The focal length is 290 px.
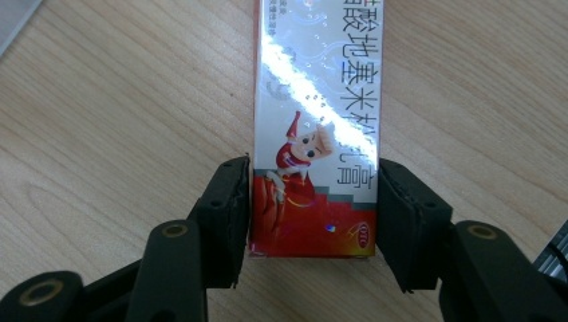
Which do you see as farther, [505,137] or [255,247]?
[505,137]

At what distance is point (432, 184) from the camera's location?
0.381 feet

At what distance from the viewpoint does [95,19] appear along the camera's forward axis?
0.116 metres

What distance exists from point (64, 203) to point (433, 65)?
0.520ft

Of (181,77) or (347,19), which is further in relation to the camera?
(181,77)

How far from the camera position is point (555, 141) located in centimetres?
11.6

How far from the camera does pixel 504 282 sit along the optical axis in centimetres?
5.2

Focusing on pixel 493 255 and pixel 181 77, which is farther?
pixel 181 77

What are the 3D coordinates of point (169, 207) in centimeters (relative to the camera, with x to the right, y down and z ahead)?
(-4.6, 1.9, 11.6)

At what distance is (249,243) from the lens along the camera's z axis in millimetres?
90

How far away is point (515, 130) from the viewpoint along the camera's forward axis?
11.6cm

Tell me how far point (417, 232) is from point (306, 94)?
4.8 cm

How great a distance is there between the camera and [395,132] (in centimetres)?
11.6

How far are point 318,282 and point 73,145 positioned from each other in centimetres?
11.2

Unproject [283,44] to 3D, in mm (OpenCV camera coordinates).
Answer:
(0, -34, 86)

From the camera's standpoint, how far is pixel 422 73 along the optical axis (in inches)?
4.59

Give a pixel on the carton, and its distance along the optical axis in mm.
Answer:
(315, 114), 87 mm
